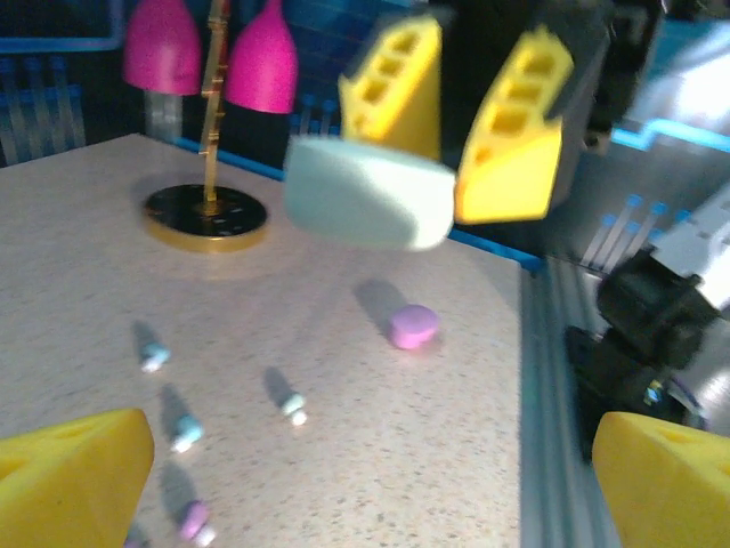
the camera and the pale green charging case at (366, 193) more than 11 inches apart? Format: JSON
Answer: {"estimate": false}
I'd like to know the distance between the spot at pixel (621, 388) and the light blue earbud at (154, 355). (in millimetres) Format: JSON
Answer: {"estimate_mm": 427}
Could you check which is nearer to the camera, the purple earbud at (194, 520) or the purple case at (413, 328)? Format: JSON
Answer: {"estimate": "purple earbud"}
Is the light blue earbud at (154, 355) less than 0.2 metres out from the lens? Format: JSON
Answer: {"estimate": false}
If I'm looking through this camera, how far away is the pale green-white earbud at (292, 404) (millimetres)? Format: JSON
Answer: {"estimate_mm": 353}
